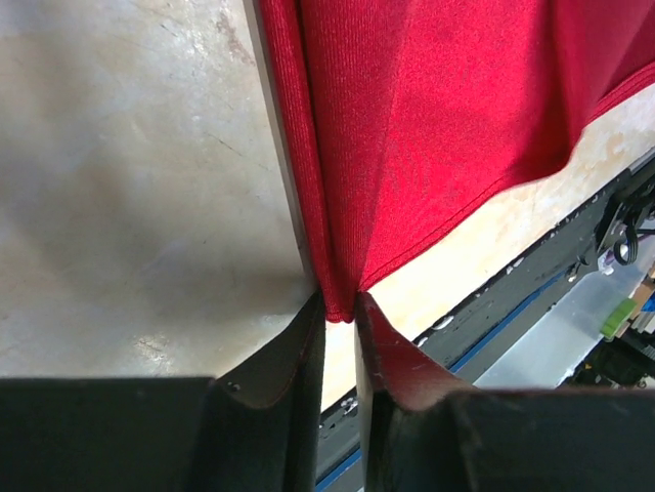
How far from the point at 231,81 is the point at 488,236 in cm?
16.7

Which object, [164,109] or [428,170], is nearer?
[164,109]

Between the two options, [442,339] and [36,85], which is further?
[442,339]

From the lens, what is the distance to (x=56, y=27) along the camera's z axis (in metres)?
0.07

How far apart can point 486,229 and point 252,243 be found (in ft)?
0.45

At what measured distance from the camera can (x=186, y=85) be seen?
0.08 metres

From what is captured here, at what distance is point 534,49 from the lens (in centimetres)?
15.3

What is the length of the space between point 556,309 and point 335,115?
0.37 meters

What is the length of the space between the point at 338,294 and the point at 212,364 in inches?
1.75

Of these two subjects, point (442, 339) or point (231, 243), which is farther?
point (442, 339)

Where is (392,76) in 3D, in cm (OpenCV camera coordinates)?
(1.6, -4.3, 11.1)

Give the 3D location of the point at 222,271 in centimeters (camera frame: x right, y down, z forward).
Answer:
(-2.7, 0.6, 11.6)

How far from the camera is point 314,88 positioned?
0.10 m

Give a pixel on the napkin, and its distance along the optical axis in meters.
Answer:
[430,113], 0.134 meters

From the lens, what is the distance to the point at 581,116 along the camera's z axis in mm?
198

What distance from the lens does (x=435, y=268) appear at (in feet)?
0.65

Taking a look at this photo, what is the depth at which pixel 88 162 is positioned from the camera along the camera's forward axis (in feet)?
0.26

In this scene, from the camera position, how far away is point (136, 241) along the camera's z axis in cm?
9.5
